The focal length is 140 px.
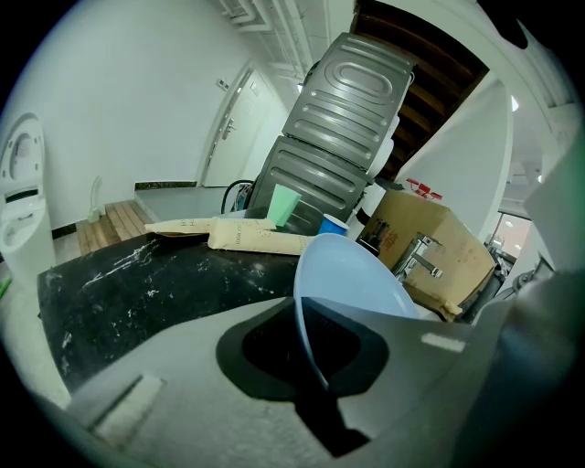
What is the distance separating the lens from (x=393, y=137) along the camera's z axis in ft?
4.40

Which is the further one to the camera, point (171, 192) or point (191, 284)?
point (171, 192)

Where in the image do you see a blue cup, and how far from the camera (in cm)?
(333, 224), 31.7 cm

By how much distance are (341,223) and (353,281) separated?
0.19m

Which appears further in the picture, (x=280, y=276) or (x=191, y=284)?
(x=280, y=276)

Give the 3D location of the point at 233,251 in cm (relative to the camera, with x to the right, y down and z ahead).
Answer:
(-8.4, 3.0, 18.0)

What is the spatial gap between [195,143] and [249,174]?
4.875ft

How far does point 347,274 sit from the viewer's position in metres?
0.19

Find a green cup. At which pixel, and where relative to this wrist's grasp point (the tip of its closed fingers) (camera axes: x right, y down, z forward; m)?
(284,207), offset (-0.031, -0.107, 0.211)

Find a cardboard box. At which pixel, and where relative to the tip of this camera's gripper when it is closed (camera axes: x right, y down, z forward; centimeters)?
(420,228), offset (44.9, -6.0, 28.8)

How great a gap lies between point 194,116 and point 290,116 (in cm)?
154.6

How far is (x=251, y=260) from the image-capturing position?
0.600ft

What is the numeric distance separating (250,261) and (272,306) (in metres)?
0.10

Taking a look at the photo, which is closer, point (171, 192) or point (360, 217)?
point (360, 217)

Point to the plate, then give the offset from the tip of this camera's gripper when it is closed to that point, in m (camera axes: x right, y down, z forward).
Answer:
[352, 274], offset (0.078, 0.013, 0.082)

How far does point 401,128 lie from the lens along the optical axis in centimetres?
121.0

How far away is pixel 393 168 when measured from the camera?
5.734ft

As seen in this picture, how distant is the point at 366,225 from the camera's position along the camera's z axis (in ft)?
2.83

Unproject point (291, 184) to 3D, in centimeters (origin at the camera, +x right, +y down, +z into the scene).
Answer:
(-1.7, -22.8, 66.7)

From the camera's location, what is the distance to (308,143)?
0.60m

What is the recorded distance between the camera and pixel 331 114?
20.67 inches
